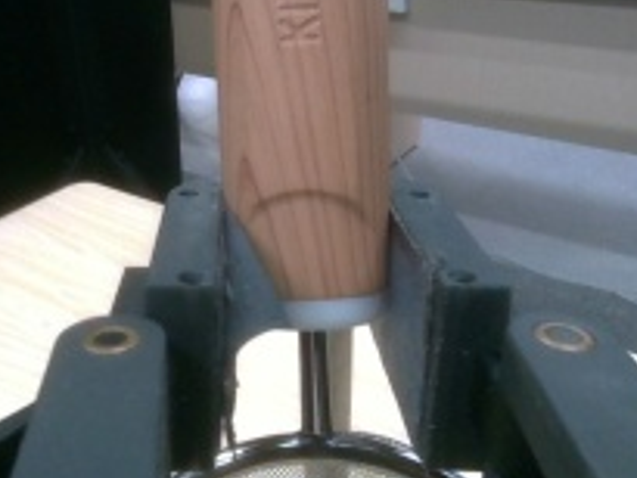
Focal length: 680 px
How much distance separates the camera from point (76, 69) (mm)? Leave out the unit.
1287
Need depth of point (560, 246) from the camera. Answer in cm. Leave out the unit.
171.0
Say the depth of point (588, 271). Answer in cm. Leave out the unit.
163.2
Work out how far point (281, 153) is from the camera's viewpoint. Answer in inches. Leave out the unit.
3.6
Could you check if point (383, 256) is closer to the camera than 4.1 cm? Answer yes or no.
No.
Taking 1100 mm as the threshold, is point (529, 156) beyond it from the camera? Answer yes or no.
Yes.
